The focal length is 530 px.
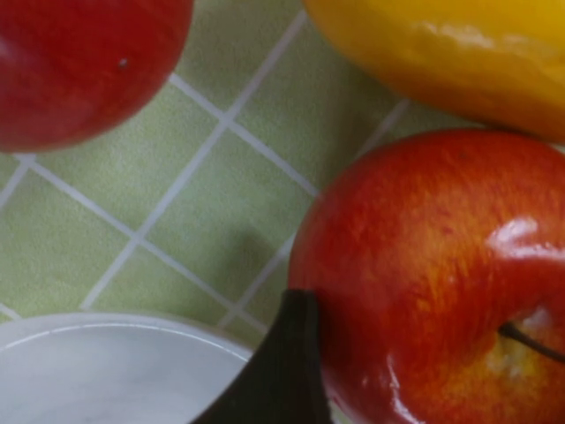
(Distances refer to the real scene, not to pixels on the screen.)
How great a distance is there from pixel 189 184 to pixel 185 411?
0.079 meters

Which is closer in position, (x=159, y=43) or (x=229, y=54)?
(x=159, y=43)

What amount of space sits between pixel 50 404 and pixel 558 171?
16.9 cm

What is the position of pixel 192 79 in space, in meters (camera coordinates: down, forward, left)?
(-0.040, 0.154, 0.025)

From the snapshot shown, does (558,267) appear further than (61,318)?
No

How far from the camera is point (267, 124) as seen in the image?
0.157 meters

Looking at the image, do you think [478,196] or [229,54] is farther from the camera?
[229,54]

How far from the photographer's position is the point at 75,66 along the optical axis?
9.5 cm

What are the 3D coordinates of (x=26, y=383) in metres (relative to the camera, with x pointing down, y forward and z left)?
(0.055, 0.180, 0.084)

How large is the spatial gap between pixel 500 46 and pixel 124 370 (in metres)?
0.146

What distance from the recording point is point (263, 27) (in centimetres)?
14.9

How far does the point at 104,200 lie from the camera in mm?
165

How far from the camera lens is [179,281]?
0.173 metres

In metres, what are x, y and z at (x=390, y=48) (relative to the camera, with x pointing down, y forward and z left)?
(-0.034, 0.108, -0.022)

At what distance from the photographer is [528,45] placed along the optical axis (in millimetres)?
100

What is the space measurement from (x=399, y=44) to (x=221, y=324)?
109 mm

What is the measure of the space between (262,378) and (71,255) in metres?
0.114

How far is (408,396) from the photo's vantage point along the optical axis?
0.337ft

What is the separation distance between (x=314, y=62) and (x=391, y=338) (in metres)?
0.085

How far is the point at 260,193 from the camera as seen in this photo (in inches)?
6.45

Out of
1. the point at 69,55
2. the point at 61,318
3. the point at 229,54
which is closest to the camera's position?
the point at 69,55

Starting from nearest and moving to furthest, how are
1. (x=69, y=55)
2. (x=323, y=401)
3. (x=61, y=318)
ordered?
(x=323, y=401) → (x=69, y=55) → (x=61, y=318)

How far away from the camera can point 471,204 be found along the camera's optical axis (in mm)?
102
